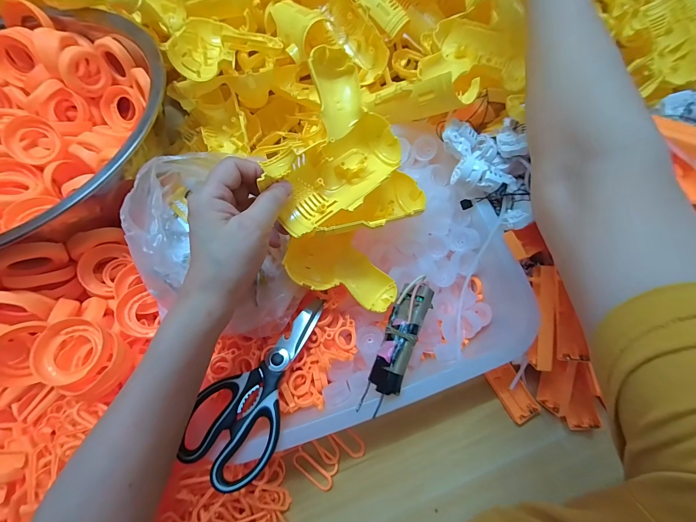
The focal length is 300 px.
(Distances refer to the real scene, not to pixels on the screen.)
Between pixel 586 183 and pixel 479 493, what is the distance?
1.159 ft

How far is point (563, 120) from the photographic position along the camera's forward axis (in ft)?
0.710

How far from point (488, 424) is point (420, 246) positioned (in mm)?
234

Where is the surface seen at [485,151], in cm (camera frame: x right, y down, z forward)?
(16.0, -12.7, 35.1)

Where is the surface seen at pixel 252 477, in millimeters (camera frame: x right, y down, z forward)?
(-82, 185, 260)

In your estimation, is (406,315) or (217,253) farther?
(406,315)

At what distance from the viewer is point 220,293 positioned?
221 millimetres

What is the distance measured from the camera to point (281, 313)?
11.69 inches

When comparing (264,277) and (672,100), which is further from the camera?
(672,100)

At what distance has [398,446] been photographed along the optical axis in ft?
1.210

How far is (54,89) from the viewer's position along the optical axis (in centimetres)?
39.9

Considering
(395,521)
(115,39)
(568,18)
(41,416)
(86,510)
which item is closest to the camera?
(86,510)

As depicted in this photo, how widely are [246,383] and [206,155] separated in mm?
229

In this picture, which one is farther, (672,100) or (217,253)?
(672,100)

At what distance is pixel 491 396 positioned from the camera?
376mm

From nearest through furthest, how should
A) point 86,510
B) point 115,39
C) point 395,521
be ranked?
1. point 86,510
2. point 395,521
3. point 115,39

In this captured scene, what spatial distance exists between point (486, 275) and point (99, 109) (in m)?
0.573

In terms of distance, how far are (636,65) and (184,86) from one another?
0.621 meters

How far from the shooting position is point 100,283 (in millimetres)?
341

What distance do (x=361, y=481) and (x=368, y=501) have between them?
22 millimetres

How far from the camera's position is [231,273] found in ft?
0.718

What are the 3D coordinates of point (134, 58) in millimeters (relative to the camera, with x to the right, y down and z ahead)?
(-295, -278, 418)

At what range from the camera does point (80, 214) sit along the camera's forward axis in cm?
34.8
